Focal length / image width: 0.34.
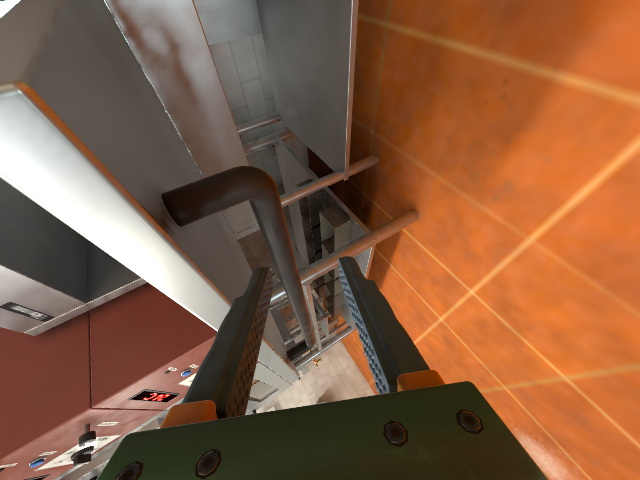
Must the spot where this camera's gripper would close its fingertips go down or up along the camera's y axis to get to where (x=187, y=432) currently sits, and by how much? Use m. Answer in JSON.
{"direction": "down", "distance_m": 0.019}

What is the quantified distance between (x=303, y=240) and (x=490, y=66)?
141.9cm

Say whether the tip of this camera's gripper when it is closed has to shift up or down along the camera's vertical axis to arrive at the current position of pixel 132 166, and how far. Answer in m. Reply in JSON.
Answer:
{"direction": "up", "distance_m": 0.057}

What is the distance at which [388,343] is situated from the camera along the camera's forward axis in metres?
0.083

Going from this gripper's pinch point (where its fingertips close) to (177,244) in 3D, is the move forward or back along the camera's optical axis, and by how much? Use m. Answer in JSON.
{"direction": "back", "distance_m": 0.044}

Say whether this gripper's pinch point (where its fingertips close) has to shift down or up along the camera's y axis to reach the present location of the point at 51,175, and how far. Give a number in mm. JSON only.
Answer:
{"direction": "up", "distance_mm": 44}

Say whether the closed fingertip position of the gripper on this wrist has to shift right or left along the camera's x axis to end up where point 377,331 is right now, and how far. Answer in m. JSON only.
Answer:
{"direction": "right", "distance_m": 0.032}

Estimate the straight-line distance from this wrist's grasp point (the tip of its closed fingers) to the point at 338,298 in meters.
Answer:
1.358

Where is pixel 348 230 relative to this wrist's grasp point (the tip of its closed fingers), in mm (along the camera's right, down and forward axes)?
(125, -61, 795)

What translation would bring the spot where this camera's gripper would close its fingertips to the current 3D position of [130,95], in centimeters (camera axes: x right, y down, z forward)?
(-13.8, -13.6, 2.1)

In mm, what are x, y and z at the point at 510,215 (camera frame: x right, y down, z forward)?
(483, -62, 605)

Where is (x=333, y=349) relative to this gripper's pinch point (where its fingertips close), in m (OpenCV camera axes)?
(0.218, 1.666, 3.518)

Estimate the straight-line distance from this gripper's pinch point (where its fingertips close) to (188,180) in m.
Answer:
0.210

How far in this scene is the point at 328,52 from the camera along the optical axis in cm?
66.3

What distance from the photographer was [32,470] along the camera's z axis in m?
0.605

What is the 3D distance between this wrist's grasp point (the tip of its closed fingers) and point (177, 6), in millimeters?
496

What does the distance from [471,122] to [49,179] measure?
73.4 cm

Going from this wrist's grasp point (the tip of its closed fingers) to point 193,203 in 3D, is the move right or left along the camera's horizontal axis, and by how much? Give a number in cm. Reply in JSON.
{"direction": "left", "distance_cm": 6.3}

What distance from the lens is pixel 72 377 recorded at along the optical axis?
59.4 cm

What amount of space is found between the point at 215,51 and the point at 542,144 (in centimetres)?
112.8
